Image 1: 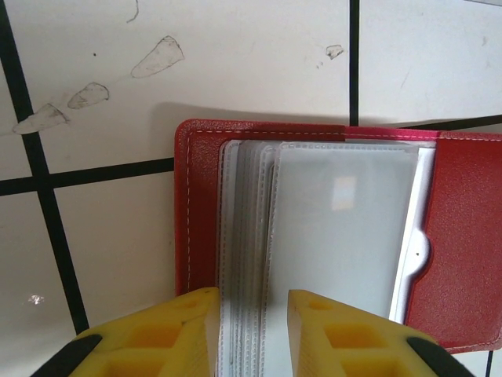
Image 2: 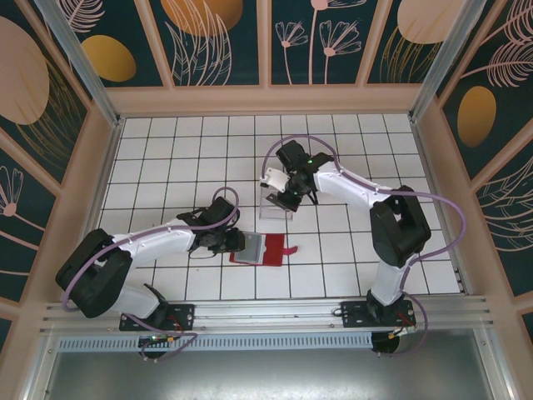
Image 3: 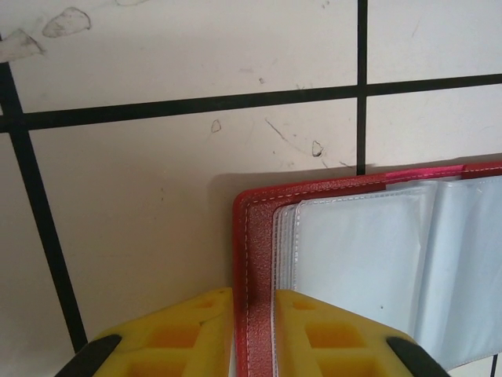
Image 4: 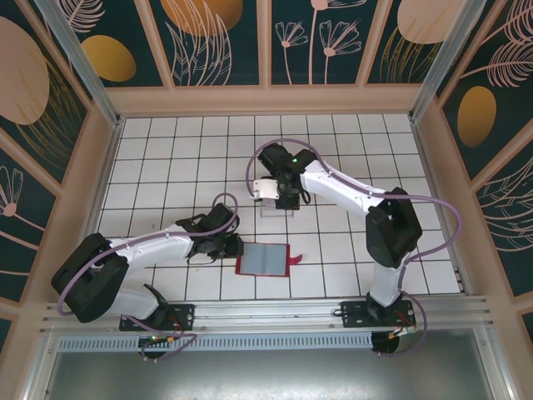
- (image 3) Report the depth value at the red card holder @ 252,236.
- 9.8 cm
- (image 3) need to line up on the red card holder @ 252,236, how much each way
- left 0.0 cm, up 1.6 cm
